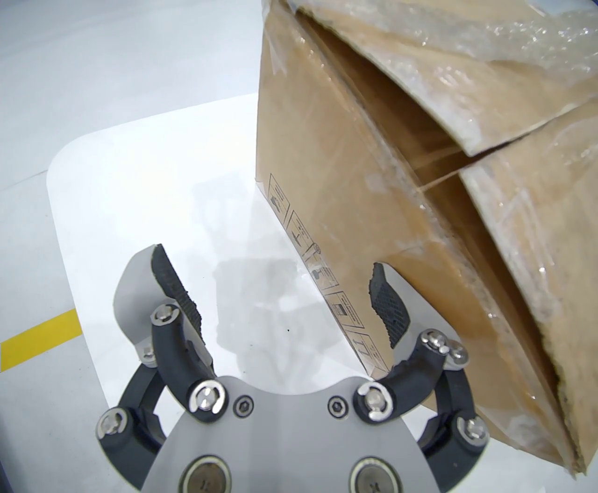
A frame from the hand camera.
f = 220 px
The distance from the camera to the box located at x=355, y=186 is 0.104 m.
In the real scene, the point at x=229, y=203 and the box located at x=355, y=186 are separated by 0.159 m, point to point.
Along the camera's viewing axis, the point at x=396, y=447 is 0.050 m out.
